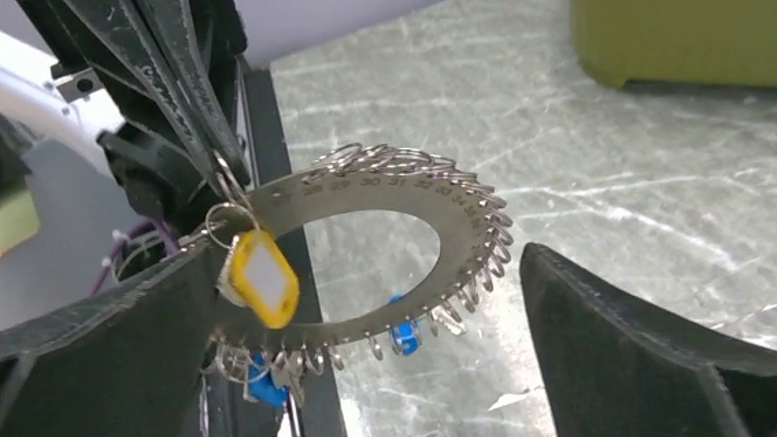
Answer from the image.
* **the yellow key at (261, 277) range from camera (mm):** 183
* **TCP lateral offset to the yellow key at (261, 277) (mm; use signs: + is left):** +37
